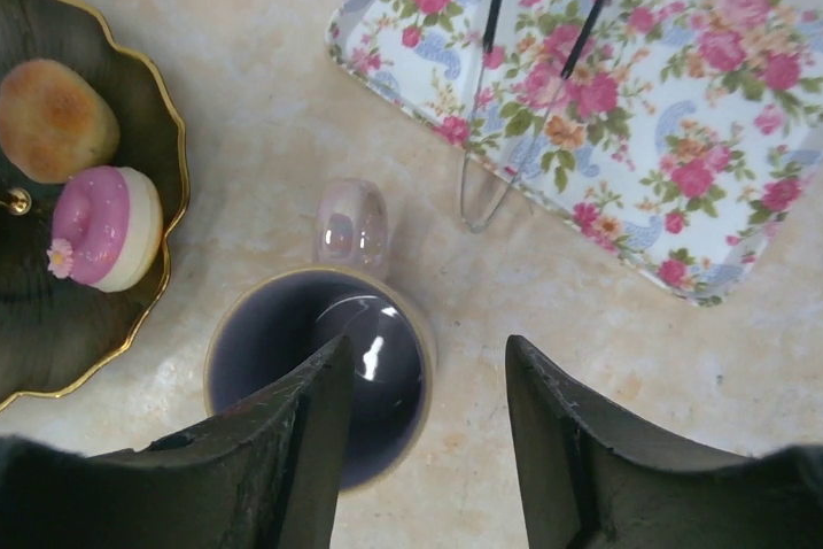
- Tell me: which way should the gripper move sideways to avoid the rose-patterned tray @ [717, 86], left or right?
a: right b: left
- b
- From the camera's view, compared with the gold-rimmed scalloped plate @ [43, 327], is the rose-patterned tray @ [717, 86] right or left?
a: left b: right
- b
- Using the rose-patterned tray @ [717, 86] as the origin, is the gold-rimmed scalloped plate @ [43, 327] up or down along the image's vertical axis?
a: up b: down
- b
